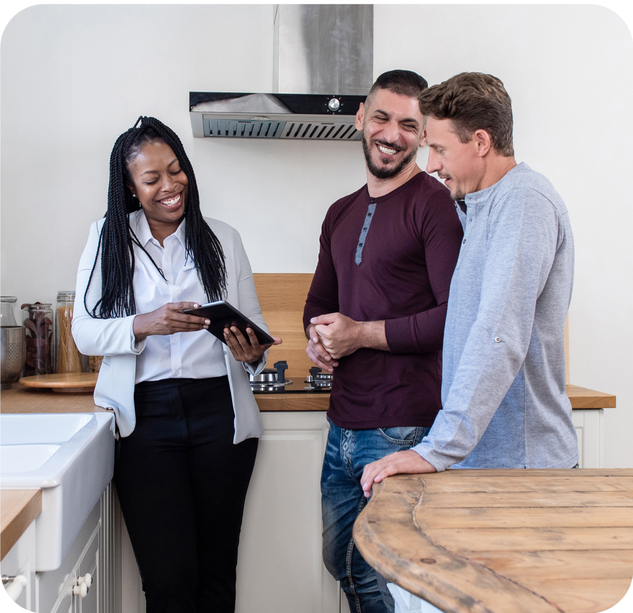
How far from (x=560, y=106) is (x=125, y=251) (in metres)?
1.87

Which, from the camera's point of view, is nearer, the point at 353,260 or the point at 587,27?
the point at 353,260

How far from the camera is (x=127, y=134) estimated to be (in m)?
1.58

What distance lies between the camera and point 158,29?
2.25 metres

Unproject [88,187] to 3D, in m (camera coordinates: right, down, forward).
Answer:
(-0.85, -0.45, 2.22)

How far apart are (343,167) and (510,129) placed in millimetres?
1304

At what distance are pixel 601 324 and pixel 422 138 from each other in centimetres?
143

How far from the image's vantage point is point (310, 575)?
183 centimetres

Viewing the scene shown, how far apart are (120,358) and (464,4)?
1978mm

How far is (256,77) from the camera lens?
7.52ft

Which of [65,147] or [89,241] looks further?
[65,147]

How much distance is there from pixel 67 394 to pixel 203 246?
674 mm

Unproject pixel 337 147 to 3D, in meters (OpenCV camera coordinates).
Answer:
(0.09, -0.63, 2.36)

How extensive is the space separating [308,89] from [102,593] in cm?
169

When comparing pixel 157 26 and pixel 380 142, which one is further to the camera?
pixel 157 26

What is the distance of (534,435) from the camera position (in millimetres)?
1031

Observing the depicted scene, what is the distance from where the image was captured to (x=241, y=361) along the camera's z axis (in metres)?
1.54

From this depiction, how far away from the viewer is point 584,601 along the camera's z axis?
1.83 feet

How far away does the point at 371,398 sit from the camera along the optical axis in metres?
1.38

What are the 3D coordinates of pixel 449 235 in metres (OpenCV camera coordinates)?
(0.30, -0.16, 1.33)

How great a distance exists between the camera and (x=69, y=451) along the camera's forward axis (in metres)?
1.11
